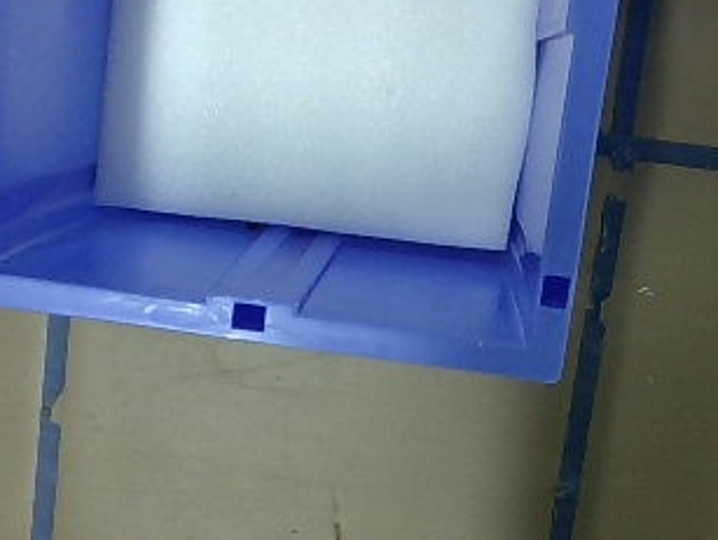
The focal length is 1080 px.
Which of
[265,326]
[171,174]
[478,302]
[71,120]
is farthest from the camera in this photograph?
[171,174]

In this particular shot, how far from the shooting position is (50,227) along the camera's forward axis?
399 mm

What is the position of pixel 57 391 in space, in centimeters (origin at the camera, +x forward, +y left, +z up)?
(50.3, 13.8, -5.6)

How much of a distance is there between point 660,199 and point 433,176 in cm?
10.3

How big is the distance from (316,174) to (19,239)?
119mm

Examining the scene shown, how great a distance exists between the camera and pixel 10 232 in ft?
1.214

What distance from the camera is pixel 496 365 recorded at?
0.337m

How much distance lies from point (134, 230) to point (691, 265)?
23.4 centimetres

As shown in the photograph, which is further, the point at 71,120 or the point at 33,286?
the point at 71,120

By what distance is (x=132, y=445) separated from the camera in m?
0.505

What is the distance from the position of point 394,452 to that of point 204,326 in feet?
0.574

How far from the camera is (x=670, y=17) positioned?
44.3 centimetres

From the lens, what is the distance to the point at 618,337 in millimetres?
472

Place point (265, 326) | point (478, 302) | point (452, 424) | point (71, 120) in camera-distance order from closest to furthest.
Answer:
point (265, 326)
point (478, 302)
point (71, 120)
point (452, 424)

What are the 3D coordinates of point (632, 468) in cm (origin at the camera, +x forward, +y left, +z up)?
(48.3, -12.3, -8.9)

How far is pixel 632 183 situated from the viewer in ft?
1.503

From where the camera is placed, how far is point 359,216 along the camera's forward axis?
1.431ft

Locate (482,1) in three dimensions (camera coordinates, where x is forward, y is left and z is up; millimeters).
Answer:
(417, -48, 105)

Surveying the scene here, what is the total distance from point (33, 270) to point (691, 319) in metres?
0.274

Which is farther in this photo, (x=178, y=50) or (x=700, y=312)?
(x=700, y=312)

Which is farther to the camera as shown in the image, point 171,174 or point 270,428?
point 270,428

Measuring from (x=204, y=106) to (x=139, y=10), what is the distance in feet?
0.149

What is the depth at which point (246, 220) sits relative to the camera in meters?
0.440
